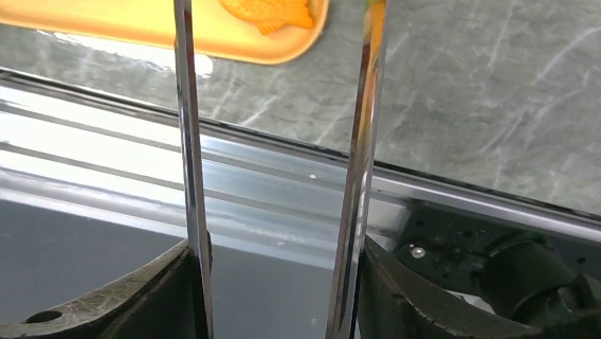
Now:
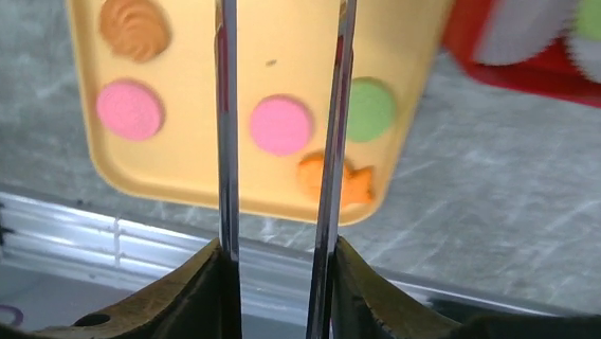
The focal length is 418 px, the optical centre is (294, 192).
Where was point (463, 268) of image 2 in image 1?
[441, 146]
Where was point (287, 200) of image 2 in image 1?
[206, 35]
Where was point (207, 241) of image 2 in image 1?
[109, 112]
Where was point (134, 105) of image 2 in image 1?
out of view
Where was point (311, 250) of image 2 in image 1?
[245, 123]
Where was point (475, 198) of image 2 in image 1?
[444, 28]
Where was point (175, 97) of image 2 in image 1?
out of view
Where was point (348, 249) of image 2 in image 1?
on the gripper
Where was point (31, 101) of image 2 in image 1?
out of view
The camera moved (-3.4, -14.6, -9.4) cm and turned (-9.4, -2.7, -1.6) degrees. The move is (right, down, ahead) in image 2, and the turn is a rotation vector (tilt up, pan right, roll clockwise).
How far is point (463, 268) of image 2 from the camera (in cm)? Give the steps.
Same point in image 1: (441, 146)
Lens distortion: small
Without the rotation = (441, 146) rotated by (9.4, 2.7, 1.6) degrees = (471, 78)
Disparity in y = 78 − 268 = -190 px
Pixels from centre = 78 − 192 = -114 px
Depth = (focal length × move down − pixels from centre × move ahead) ÷ disparity = (418 × (-14.6) − (-114) × (-9.4)) ÷ (-190) = (-6102.8 − 1071.6) ÷ (-190) = -7174.4 ÷ (-190) = 37.8 cm
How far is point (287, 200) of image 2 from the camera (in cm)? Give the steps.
Same point in image 1: (206, 35)
Lens distortion: small
Without the rotation = (206, 35) rotated by (9.4, 2.7, 1.6) degrees = (226, -50)
Disparity in y = -50 − 200 = -250 px
Pixels from centre = -50 − 192 = -242 px
Depth = (focal length × move down − pixels from centre × move ahead) ÷ disparity = (418 × (-14.6) − (-242) × (-9.4)) ÷ (-250) = (-6102.8 − 2274.8) ÷ (-250) = -8377.6 ÷ (-250) = 33.5 cm
